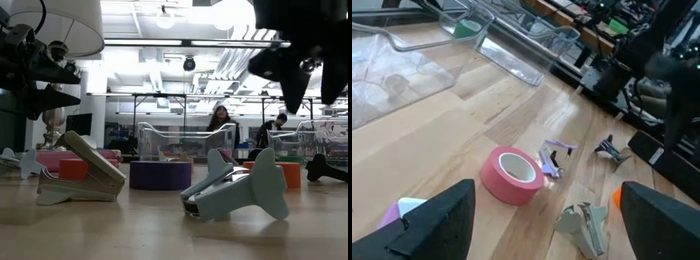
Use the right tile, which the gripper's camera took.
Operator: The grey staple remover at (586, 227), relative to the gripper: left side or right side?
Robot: Right
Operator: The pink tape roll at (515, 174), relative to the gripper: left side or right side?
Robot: Left
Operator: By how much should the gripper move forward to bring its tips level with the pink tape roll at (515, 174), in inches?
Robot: Approx. 7.8 in
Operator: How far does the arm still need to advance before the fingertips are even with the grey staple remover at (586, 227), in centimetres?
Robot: Approx. 16.3 cm
